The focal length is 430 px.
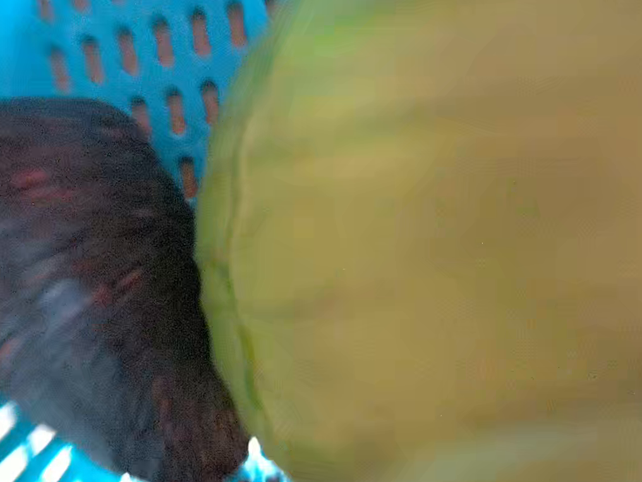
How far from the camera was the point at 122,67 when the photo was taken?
0.101 m

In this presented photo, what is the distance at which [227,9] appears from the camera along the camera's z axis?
0.105 meters

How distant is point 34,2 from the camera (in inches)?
3.66

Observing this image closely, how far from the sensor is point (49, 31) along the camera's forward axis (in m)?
0.095

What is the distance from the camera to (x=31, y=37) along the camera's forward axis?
0.093 meters

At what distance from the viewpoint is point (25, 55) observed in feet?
0.306

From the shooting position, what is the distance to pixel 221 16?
0.344 ft

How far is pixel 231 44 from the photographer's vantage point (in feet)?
0.349
